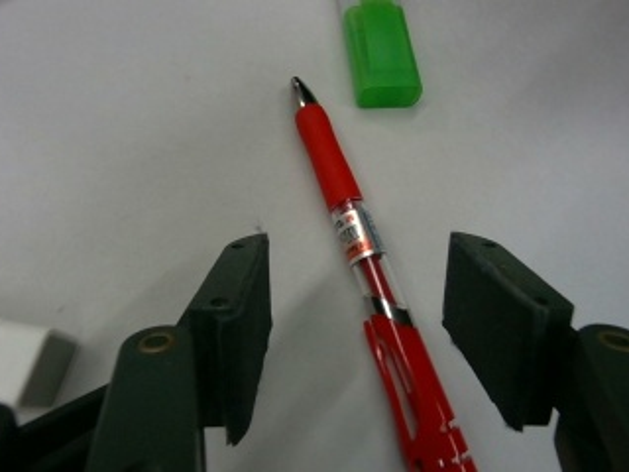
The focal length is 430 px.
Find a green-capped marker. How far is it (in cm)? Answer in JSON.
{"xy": [384, 63], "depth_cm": 15.3}
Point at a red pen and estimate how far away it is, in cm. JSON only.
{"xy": [433, 445], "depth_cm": 11.0}
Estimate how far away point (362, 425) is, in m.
0.118
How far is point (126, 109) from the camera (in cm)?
15.4
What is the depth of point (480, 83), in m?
0.172
